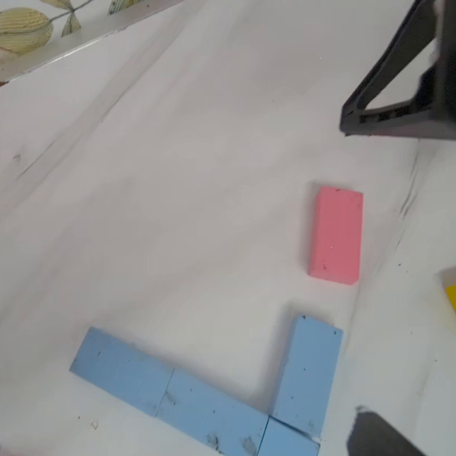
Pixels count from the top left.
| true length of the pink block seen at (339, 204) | 6 cm |
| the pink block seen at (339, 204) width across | 3 cm |
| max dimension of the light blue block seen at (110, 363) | 6 cm |
